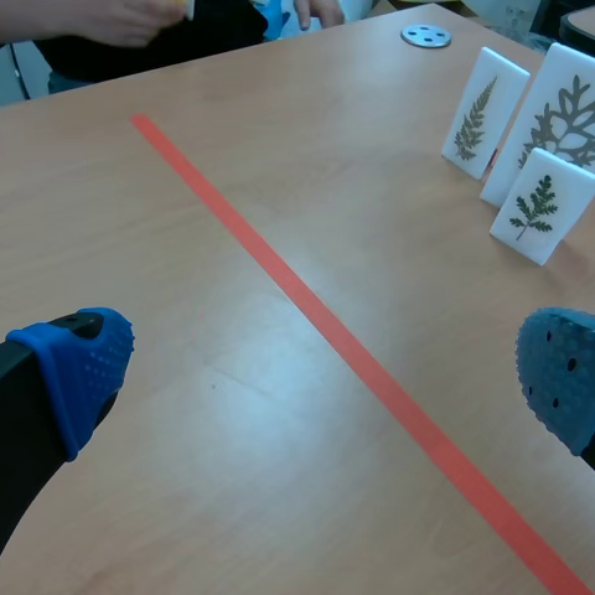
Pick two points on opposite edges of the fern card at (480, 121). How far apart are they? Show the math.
Real span ≈ 11.2 cm
Opposite edges: (462, 169), (506, 58)
Apparent span = √((506 - 462)² + (169 - 58)²) = 119 px
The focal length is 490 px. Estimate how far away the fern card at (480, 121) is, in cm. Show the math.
Distance from the camera = focal length · real span / apparent span = 490 · 11.2 / 119 = 46.1 cm
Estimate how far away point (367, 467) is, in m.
0.308
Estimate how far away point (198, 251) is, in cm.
42.1
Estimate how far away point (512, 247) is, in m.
0.448
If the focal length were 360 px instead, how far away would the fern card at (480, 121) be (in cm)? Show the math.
Distance from the camera = focal length · real span / apparent span = 360 · 11.2 / 119 = 33.9 cm
